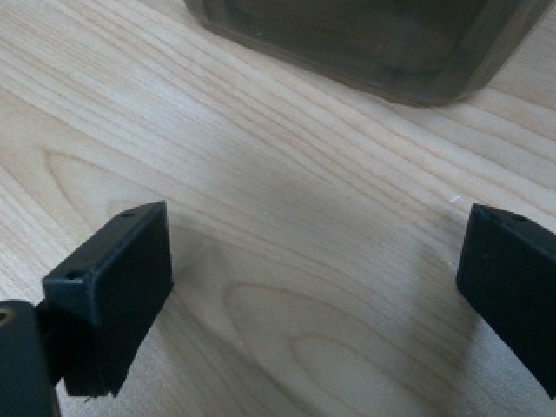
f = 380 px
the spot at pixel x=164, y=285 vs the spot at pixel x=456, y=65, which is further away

The spot at pixel x=456, y=65.

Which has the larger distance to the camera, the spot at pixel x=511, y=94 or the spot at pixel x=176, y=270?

The spot at pixel x=511, y=94.

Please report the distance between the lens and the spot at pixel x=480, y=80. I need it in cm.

12.7cm.

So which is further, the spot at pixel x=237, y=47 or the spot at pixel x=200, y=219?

The spot at pixel x=237, y=47.

